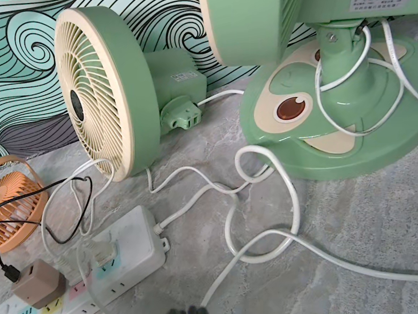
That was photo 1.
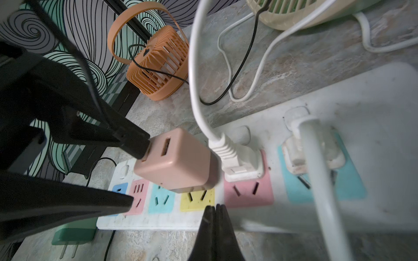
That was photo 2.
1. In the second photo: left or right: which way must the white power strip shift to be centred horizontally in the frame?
left
